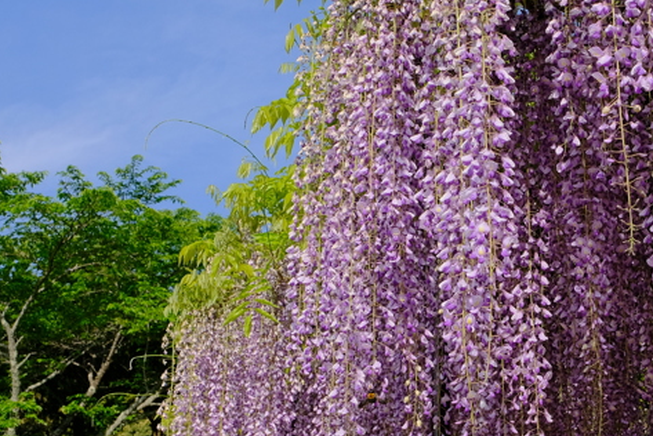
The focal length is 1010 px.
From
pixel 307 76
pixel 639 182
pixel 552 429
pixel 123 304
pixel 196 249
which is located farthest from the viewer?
pixel 123 304

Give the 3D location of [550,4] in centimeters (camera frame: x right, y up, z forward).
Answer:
(80, 77, 353)

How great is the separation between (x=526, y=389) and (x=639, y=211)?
0.72 metres

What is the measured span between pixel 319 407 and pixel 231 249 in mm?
1905

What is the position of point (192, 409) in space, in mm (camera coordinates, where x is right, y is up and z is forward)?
(-980, -1425, 7855)

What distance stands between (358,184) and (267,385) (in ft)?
10.1

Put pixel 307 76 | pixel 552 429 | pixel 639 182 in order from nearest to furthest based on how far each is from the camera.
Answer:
pixel 639 182 < pixel 552 429 < pixel 307 76

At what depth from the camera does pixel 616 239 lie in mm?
3487

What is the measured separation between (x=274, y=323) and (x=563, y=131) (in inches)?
127

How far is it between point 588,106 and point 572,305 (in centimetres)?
73

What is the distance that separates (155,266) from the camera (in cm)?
2216

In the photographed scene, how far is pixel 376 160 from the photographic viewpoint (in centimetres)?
403

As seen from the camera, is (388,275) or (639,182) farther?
(388,275)

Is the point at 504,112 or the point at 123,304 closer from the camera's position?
the point at 504,112

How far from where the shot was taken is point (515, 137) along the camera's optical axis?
3.76 m

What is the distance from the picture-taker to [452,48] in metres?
3.60

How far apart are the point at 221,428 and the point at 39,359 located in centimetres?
1595

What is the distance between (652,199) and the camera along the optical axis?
332 centimetres

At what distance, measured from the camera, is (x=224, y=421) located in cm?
731

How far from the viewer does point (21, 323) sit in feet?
70.3

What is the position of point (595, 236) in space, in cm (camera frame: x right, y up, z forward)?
(94, -7, 345)

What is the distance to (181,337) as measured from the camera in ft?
26.5

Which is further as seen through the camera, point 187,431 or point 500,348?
point 187,431
